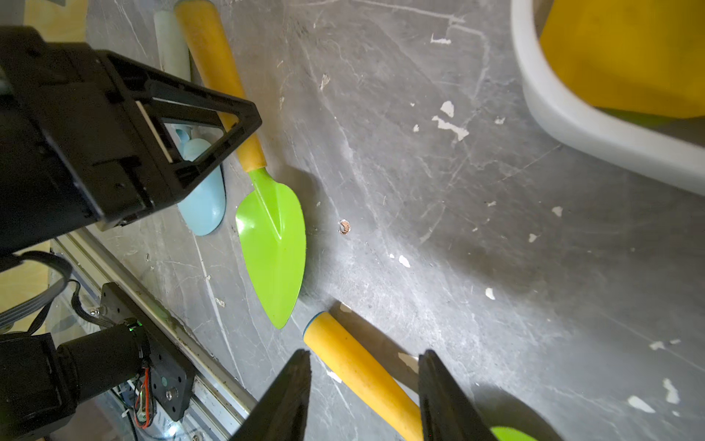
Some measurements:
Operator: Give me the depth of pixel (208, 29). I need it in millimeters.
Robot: about 159 millimeters
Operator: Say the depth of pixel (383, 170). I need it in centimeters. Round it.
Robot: about 17 centimeters
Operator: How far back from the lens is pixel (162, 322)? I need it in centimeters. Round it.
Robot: about 30 centimeters
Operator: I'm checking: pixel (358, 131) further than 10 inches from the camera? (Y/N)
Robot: N
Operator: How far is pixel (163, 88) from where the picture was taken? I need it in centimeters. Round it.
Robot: about 13 centimeters
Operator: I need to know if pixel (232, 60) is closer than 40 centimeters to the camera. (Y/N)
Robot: Y
